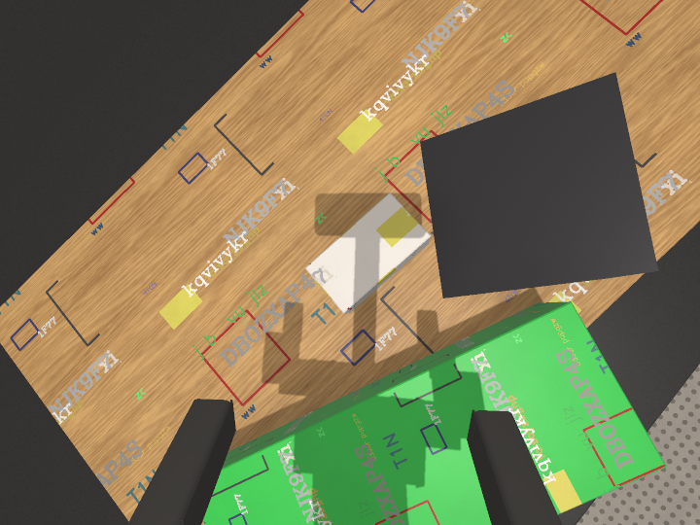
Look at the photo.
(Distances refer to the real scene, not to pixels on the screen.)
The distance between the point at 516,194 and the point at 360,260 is 11.5cm.
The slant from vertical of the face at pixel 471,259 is 64°.
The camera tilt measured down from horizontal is 80°.
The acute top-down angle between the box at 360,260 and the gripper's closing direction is 43°.
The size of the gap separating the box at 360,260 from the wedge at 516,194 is 0.5cm.
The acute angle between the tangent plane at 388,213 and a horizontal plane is 0°.
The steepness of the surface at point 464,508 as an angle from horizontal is 0°.
